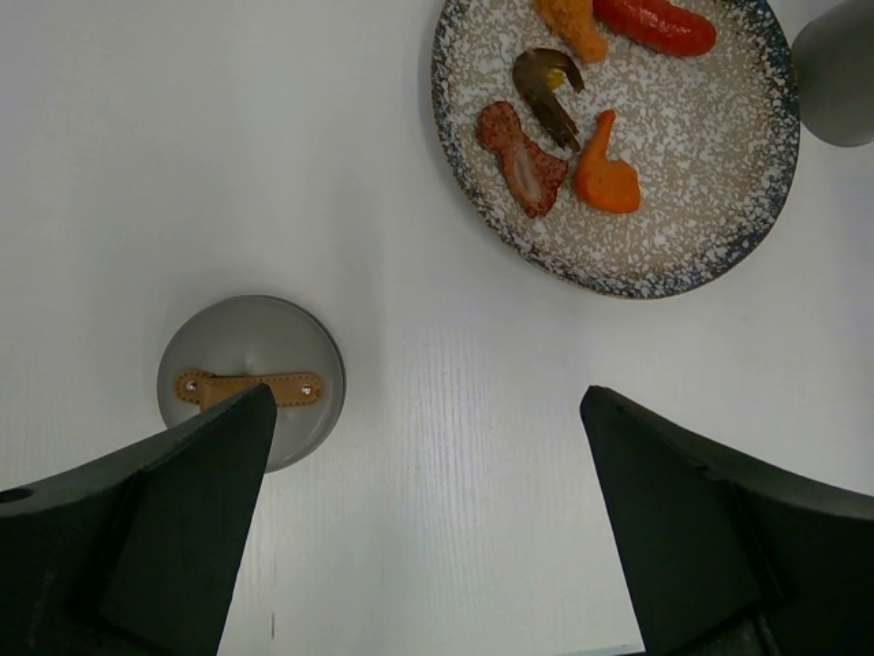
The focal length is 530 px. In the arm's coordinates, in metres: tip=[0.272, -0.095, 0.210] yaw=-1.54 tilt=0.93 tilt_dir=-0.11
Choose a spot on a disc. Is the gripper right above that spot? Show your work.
Disc: pixel (247, 335)
Where the gripper would land: (376, 376)
Gap right in the picture ≈ -0.077 m
Gap up in the picture ≈ 0.023 m
Picture right, in the arm's axes = (cos(yaw), sin(yaw)) = (cos(-1.54), sin(-1.54)) = (0.031, -1.000)
Picture up, in the arm's axes = (-sin(yaw), cos(yaw)) = (1.000, 0.031)
Move = gap right × picture right + gap up × picture up = -0.077 × (0.031, -1.000) + 0.023 × (1.000, 0.031) = (0.021, 0.078) m
New position = tip + move = (0.272, -0.095) + (0.021, 0.078) = (0.293, -0.017) m
Distance to move = √(0.021² + 0.078²) = 0.081 m
Lined up (within 0.02 m)? 0.081 ≥ 0.02, so no
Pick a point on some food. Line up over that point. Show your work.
Food: pixel (536, 174)
Where the gripper would land: (376, 376)
Gap right in the picture ≈ 0.100 m
Gap up in the picture ≈ 0.134 m
Picture right, in the arm's axes = (cos(yaw), sin(yaw)) = (cos(-1.54), sin(-1.54)) = (0.031, -1.000)
Picture up, in the arm's axes = (-sin(yaw), cos(yaw)) = (1.000, 0.031)
Move = gap right × picture right + gap up × picture up = 0.100 × (0.031, -1.000) + 0.134 × (1.000, 0.031) = (0.137, -0.096) m
New position = tip + move = (0.272, -0.095) + (0.137, -0.096) = (0.409, -0.191) m
Distance to move = √(0.137² + (-0.096)²) = 0.167 m
Lined up before the move (within 0.02 m)? 0.167 ≥ 0.02, so no
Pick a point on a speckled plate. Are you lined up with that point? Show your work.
Speckled plate: pixel (708, 126)
Where the gripper would land: (376, 376)
Gap right in the picture ≈ 0.235 m
Gap up in the picture ≈ 0.183 m
Picture right, in the arm's axes = (cos(yaw), sin(yaw)) = (cos(-1.54), sin(-1.54)) = (0.031, -1.000)
Picture up, in the arm's axes = (-sin(yaw), cos(yaw)) = (1.000, 0.031)
Move = gap right × picture right + gap up × picture up = 0.235 × (0.031, -1.000) + 0.183 × (1.000, 0.031) = (0.190, -0.229) m
New position = tip + move = (0.272, -0.095) + (0.190, -0.229) = (0.462, -0.324) m
Distance to move = √(0.190² + (-0.229)²) = 0.298 m
Lined up (within 0.02 m)? 0.298 ≥ 0.02, so no
